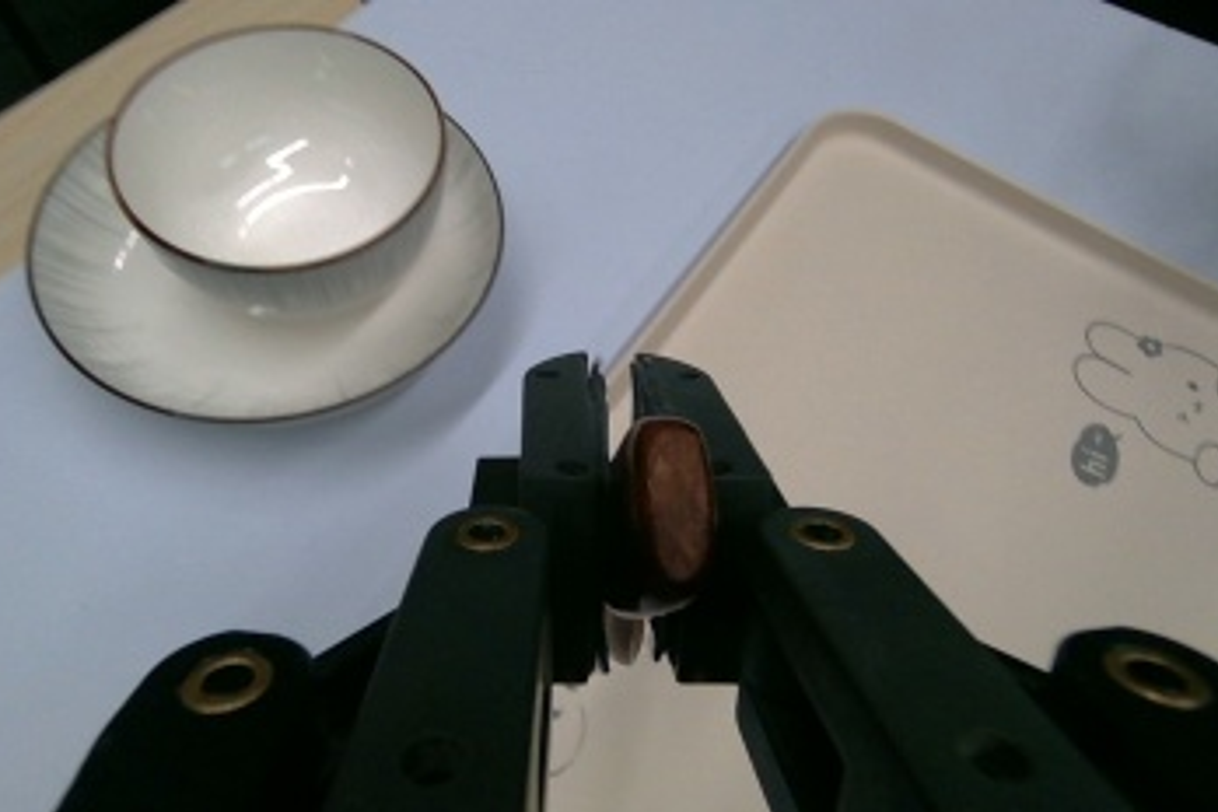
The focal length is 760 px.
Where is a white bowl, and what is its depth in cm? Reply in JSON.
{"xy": [274, 145], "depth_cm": 29.8}
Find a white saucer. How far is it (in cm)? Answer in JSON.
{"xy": [190, 358], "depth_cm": 29.3}
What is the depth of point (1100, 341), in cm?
34.4
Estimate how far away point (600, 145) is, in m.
0.372
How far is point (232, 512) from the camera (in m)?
0.274
